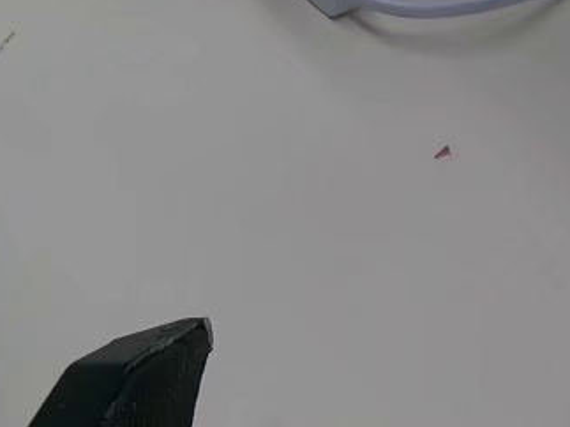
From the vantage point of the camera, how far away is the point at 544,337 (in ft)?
0.591

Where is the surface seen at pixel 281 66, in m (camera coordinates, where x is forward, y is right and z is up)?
(0.247, -0.001, 0.050)

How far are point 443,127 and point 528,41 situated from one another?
0.188 feet

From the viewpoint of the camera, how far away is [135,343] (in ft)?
0.296

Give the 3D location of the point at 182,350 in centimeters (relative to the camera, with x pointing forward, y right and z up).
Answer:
(9.4, -1.3, -1.8)

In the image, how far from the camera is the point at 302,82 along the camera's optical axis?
0.795ft

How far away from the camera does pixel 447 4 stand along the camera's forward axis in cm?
25.9

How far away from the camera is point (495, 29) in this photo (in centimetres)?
25.8

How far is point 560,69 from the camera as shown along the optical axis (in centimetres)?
24.5

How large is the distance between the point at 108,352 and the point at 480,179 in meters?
0.157

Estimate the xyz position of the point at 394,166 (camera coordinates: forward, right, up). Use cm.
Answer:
(22.0, 3.5, 1.5)

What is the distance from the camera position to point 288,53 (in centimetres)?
25.1

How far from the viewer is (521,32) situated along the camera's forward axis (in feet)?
0.843

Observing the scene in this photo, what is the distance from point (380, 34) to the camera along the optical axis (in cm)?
25.6
